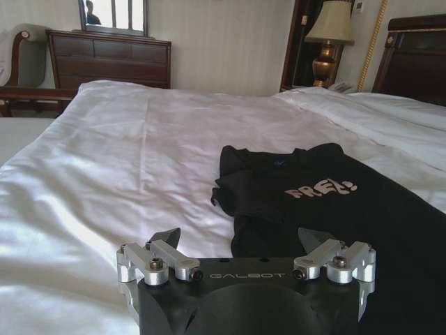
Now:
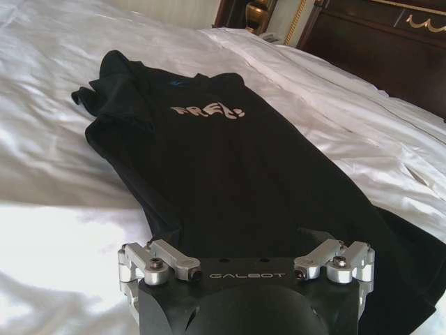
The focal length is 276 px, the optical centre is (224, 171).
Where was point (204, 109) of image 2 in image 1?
[315, 187]
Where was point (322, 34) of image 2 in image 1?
[400, 73]
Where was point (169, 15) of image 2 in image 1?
[239, 84]
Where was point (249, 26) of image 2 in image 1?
[318, 79]
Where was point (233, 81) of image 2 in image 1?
[332, 151]
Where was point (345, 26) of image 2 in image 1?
[427, 61]
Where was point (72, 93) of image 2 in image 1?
[211, 197]
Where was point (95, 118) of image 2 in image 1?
[232, 218]
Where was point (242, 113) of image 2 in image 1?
[354, 186]
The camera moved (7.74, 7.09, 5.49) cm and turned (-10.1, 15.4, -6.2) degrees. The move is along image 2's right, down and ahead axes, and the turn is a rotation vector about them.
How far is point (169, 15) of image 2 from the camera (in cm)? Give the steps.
Same point in image 1: (239, 84)
Lens distortion: small
Without the rotation = (239, 84) rotated by (10.1, -15.4, 6.2) degrees = (175, 23)
Shift in y = 23 - 15 = 8 px, too small to triangulate
Depth ≈ 333.4 cm
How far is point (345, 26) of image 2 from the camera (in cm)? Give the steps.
Same point in image 1: (427, 61)
Lens distortion: small
Without the rotation = (427, 61) rotated by (10.1, -15.4, 6.2) degrees = (352, 40)
Shift in y = 40 - 26 = 14 px
Pixels from centre = 40 - 171 = -131 px
Depth = (focal length × move down - pixels from centre × move ahead) / shift = (276 × 7.09 - (-131) × 5.49) / 14 = (1956.84 - (-719.19)) / 14 = 2676.03 / 14 = 191.1 cm
